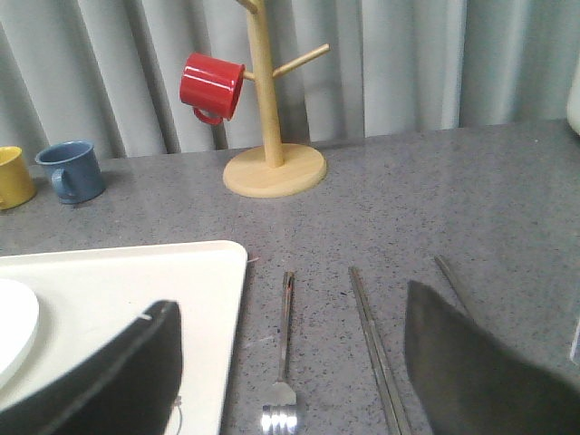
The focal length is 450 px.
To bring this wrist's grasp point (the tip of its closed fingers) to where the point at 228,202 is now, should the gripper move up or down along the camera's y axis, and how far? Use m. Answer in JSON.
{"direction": "up", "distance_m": 0.038}

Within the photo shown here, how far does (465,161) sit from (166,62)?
454 millimetres

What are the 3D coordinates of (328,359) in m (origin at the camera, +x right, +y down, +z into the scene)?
(0.033, 0.121, 0.357)

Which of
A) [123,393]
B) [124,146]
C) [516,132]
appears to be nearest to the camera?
[123,393]

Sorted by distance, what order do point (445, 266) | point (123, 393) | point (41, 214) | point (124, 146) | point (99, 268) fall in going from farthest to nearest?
point (124, 146) → point (41, 214) → point (99, 268) → point (445, 266) → point (123, 393)

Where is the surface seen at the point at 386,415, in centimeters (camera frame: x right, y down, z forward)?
(6.9, 14.4, 31.2)

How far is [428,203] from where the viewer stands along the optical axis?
0.533m

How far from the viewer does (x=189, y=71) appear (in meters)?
0.549

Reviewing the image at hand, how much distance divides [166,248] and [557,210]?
0.431 metres

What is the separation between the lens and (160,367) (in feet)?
0.325

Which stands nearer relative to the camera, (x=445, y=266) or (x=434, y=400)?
(x=434, y=400)

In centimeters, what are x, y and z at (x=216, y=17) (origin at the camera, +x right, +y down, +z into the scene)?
(-10.3, -27.3, 64.9)

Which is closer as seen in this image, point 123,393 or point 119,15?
point 123,393

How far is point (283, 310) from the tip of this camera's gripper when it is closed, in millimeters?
294

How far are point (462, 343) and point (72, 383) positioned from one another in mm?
71

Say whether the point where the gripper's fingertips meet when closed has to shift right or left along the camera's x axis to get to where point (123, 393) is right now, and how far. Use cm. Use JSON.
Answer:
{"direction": "left", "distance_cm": 3.2}

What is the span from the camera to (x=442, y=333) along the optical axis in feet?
0.304

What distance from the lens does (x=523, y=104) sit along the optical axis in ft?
2.309

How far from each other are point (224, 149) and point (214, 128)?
0.040 meters

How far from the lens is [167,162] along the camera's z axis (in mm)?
710

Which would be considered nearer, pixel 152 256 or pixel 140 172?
pixel 152 256

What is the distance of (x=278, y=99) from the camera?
70.8 cm

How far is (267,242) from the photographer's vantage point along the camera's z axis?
499 mm

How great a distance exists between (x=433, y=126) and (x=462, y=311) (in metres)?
0.409

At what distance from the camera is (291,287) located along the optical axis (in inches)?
16.91

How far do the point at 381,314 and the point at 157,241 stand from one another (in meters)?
0.274

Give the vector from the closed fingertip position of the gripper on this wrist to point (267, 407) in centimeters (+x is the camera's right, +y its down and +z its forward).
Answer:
(-1.7, 11.3, 20.9)
